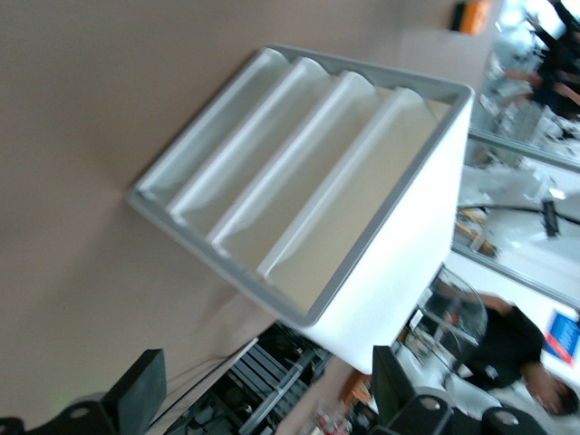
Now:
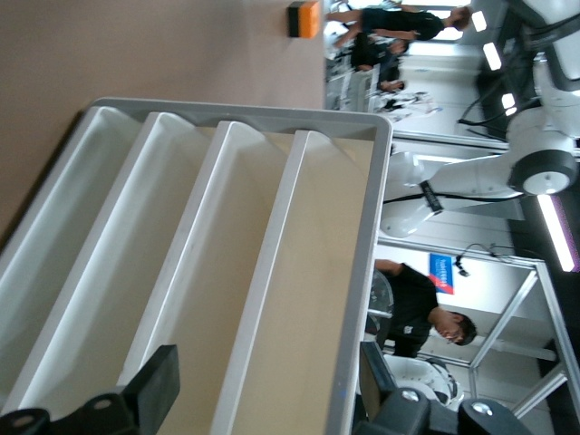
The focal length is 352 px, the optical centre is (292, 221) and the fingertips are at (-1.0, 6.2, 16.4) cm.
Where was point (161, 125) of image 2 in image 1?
[306, 69]
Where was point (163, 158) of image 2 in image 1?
[299, 92]
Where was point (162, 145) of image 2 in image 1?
[302, 83]
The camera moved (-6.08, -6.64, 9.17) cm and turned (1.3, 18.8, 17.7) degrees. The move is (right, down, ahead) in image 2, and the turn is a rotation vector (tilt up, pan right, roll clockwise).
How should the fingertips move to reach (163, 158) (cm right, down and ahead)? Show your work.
In image 1: (299, 92)
Lens distortion: small
Corrected for the turn = (299, 92) rotated by (-1.3, -18.8, -17.7) degrees = (140, 115)
Parallax in y = 115 - 158 = -43 px
Pixels from centre = 115 - 221 = -106 px
Depth = (focal length · move down - pixels from centre · move ahead) / parallax = (352 · (-6.64) - (-106) · 9.17) / (-43) = (-2337.28 - (-972.02)) / (-43) = -1365.26 / (-43) = 31.8 cm
Right of the camera = (x - centre x) · depth / focal length = (163 - 292) · 31.8 / 352 = -11.7 cm
Down from the camera = (y - centre y) · depth / focal length = (158 - 221) · 31.8 / 352 = -5.7 cm
From the fingertips = (right, down, depth) - fingertips = (-11.7, -5.7, 31.8) - (-1.0, 6.2, 16.4) = (-10.7, -11.9, 15.4) cm
If I closed now, would that point be between the fingertips? no
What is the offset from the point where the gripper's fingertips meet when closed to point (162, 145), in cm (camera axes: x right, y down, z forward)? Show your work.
In image 1: (302, 83)
Lens distortion: small
Corrected for the turn = (302, 83) rotated by (-1.3, -18.8, -17.7) degrees = (141, 105)
Parallax in y = 105 - 145 = -40 px
Pixels from centre = 105 - 221 = -116 px
Depth = (focal length · move down - pixels from centre · move ahead) / parallax = (352 · (-6.64) - (-116) · 9.17) / (-40) = (-2337.28 - (-1063.72)) / (-40) = -1273.56 / (-40) = 31.8 cm
Right of the camera = (x - centre x) · depth / focal length = (162 - 292) · 31.8 / 352 = -11.7 cm
Down from the camera = (y - centre y) · depth / focal length = (145 - 221) · 31.8 / 352 = -6.9 cm
From the fingertips = (right, down, depth) - fingertips = (-11.7, -6.9, 31.8) - (-1.0, 6.2, 16.4) = (-10.7, -13.1, 15.4) cm
If I closed now, would that point be between the fingertips? no
